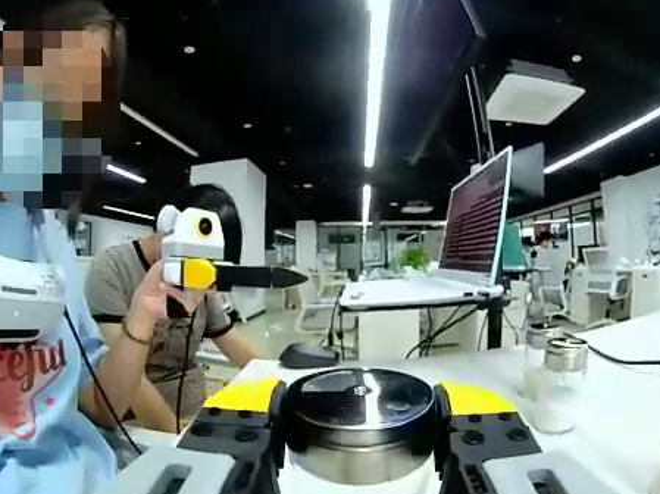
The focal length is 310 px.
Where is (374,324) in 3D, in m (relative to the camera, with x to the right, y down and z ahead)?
(0.283, 0.506, 1.971)

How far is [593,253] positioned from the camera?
2.586m

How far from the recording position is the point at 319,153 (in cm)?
461.5

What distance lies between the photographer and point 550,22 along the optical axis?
1.490 meters

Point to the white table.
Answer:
(629, 399)

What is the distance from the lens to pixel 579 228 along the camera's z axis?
13.985ft

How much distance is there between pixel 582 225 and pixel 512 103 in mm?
3340

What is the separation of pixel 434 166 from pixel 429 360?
16.020 ft

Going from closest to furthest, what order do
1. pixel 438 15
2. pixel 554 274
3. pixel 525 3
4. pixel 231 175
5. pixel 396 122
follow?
1. pixel 438 15
2. pixel 525 3
3. pixel 554 274
4. pixel 396 122
5. pixel 231 175

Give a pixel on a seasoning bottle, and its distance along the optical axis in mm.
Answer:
[357, 487], 75 mm

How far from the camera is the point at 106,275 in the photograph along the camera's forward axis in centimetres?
46.3

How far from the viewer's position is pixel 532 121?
9.251 feet

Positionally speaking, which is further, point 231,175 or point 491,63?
point 231,175

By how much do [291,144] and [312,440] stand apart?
454.1 centimetres

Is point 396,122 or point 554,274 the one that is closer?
point 554,274

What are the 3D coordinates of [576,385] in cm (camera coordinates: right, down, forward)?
(21.6, 12.7, 19.0)

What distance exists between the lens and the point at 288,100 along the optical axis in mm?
3154

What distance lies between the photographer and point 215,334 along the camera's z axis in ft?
2.246

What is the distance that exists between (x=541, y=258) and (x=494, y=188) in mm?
2361
